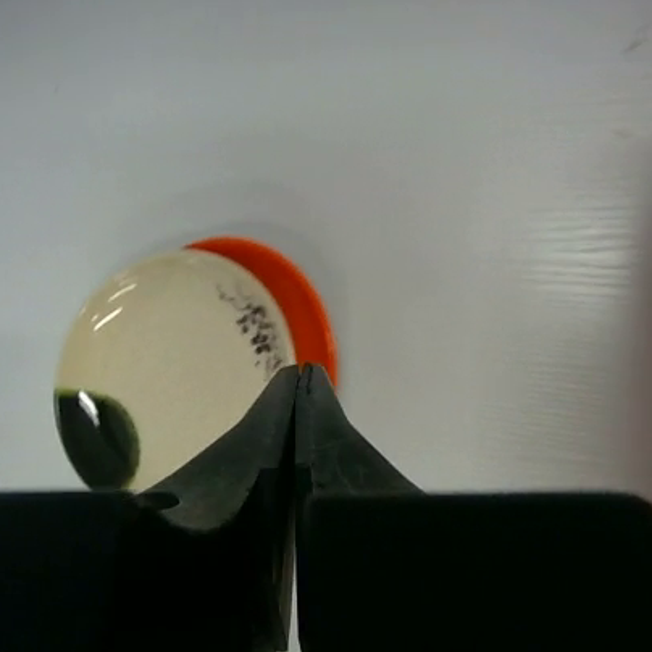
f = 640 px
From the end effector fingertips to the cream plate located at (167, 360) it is twenty-five centimetres.
